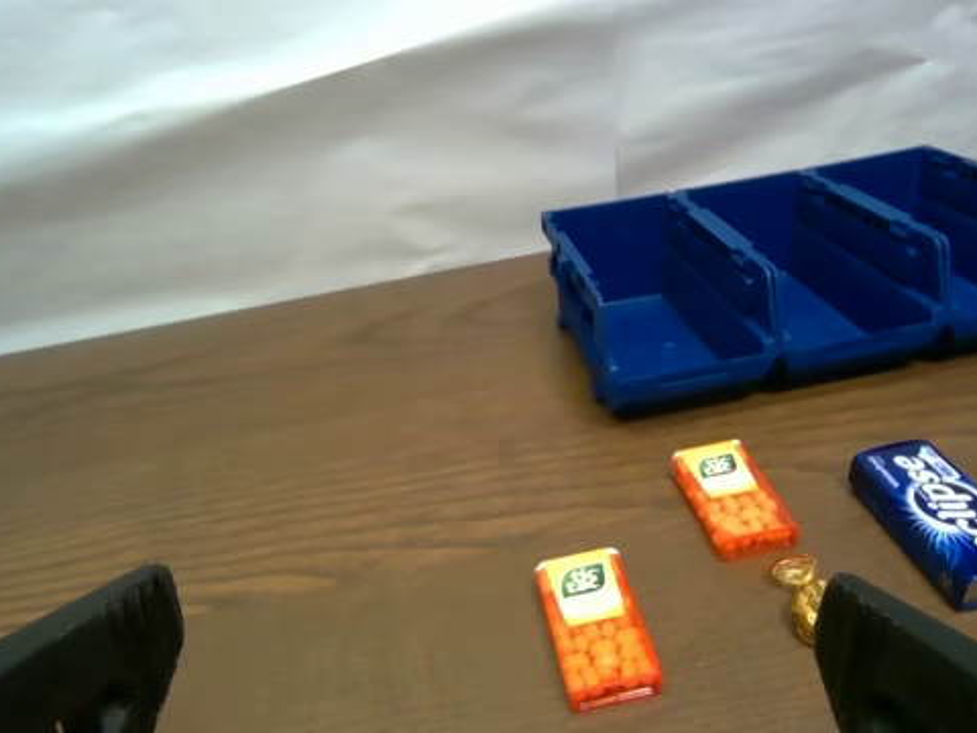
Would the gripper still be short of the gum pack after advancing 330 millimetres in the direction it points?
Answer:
Nope
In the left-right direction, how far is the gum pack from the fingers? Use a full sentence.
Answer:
With respect to the gripper tips, the lateral displacement of the gum pack is 180 millimetres to the right.
